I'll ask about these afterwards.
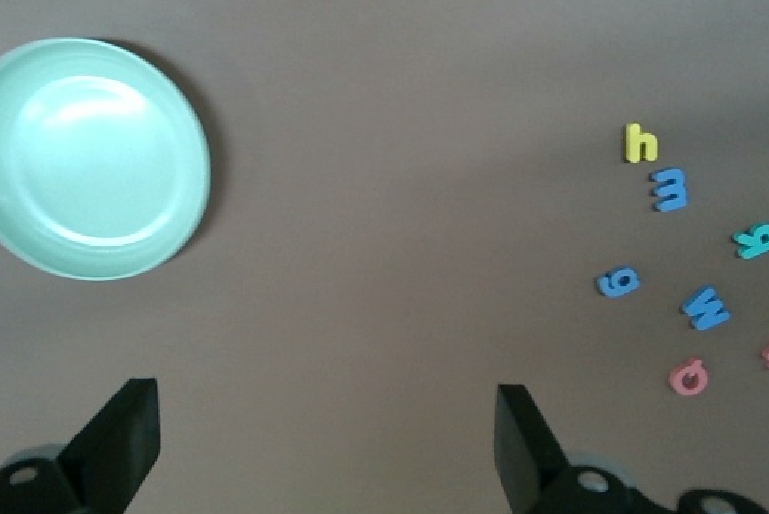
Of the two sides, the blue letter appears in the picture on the right.
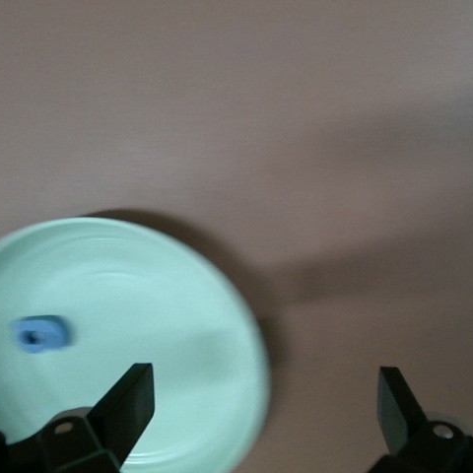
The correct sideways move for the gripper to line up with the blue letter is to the left.
